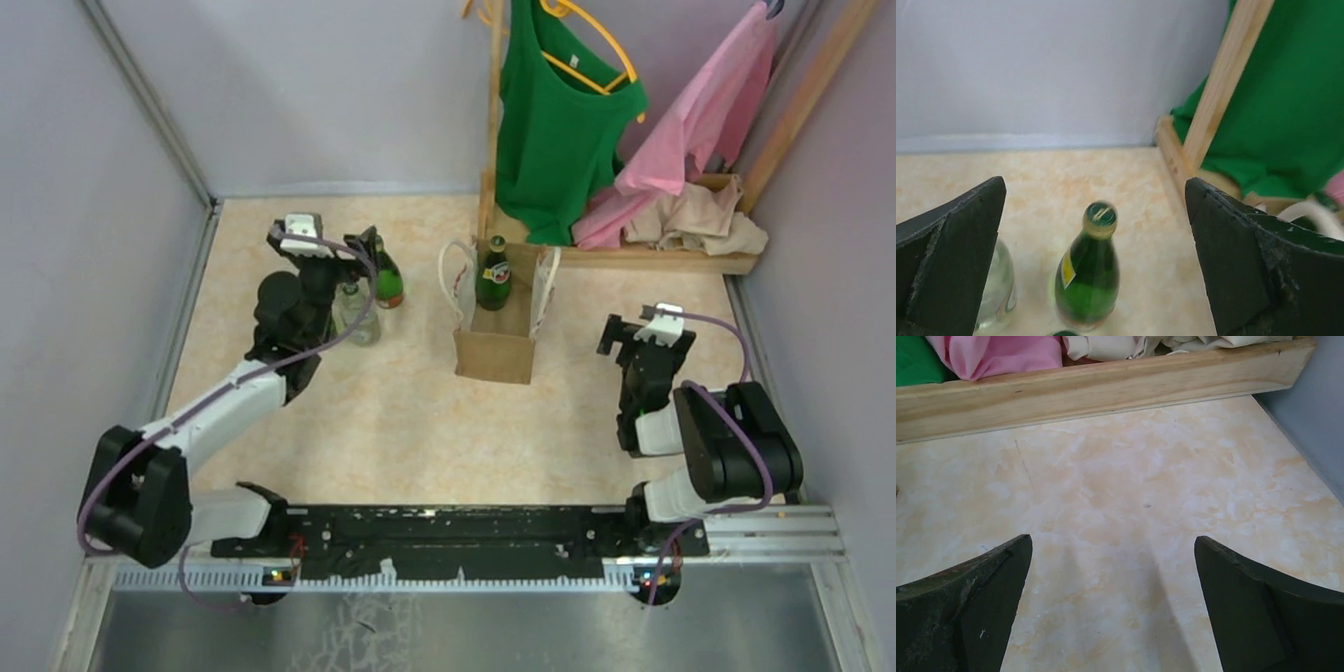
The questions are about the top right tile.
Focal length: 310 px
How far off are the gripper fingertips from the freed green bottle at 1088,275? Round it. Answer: Approx. 6 inches.
